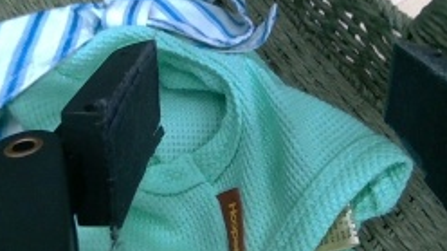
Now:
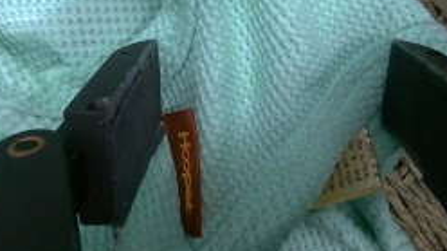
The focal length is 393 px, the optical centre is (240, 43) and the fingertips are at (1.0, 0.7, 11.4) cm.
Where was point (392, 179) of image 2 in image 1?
[366, 247]
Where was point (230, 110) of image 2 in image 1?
[262, 187]
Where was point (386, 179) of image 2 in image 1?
[362, 248]
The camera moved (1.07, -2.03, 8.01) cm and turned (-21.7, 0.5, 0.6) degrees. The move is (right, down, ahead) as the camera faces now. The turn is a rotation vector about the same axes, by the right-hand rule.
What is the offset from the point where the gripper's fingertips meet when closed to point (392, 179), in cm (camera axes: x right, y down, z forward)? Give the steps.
Match in image 1: (366, 247)
Lens distortion: small
Corrected for the turn = (366, 247) rotated by (21.7, -0.5, -0.6) degrees = (350, 81)
Parallax in y = 81 − 179 = -98 px
Pixels from centre = 81 − 43 = 38 px
Depth = (focal length × move down − pixels from centre × move ahead) / parallax = (393 × (-2.03) − 38 × 8.01) / (-98) = (-797.79 − 304.38) / (-98) = -1102.17 / (-98) = 11.2 cm
Right of the camera = (x − centre x) × depth / focal length = (392 − 240) × 11.2 / 393 = 4.3 cm
Down from the camera = (y − centre y) × depth / focal length = (179 − 43) × 11.2 / 393 = 3.9 cm
Offset = (right, down, depth) − fingertips = (4.3, 3.9, 11.2) − (1.0, 0.7, 11.4) = (3.3, 3.2, -0.2) cm
If I closed now, would that point be between the fingertips? no
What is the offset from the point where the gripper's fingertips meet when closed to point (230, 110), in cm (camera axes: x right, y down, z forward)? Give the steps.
Match in image 1: (262, 187)
Lens distortion: small
Corrected for the turn = (262, 187) rotated by (21.7, -0.5, -0.6) degrees = (258, 32)
Parallax in y = 32 − 110 = -78 px
Pixels from centre = 32 − 43 = -11 px
Depth = (focal length × move down − pixels from centre × move ahead) / parallax = (393 × (-2.03) − (-11) × 8.01) / (-78) = (-797.79 − (-88.11)) / (-78) = -709.68 / (-78) = 9.1 cm
Right of the camera = (x − centre x) × depth / focal length = (230 − 240) × 9.1 / 393 = -0.2 cm
Down from the camera = (y − centre y) × depth / focal length = (110 − 43) × 9.1 / 393 = 1.6 cm
Offset = (right, down, depth) − fingertips = (-0.2, 1.6, 9.1) − (1.0, 0.7, 11.4) = (-1.2, 0.9, -2.3) cm
If I closed now, would that point be between the fingertips? yes
